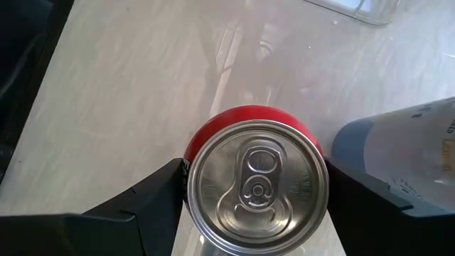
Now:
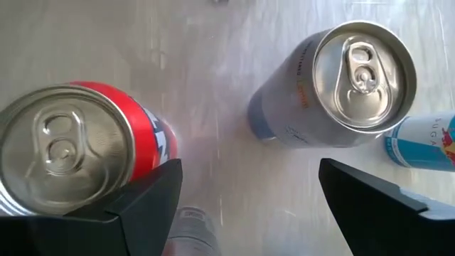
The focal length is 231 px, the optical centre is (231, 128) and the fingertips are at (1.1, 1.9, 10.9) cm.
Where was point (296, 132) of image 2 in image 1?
[409, 188]
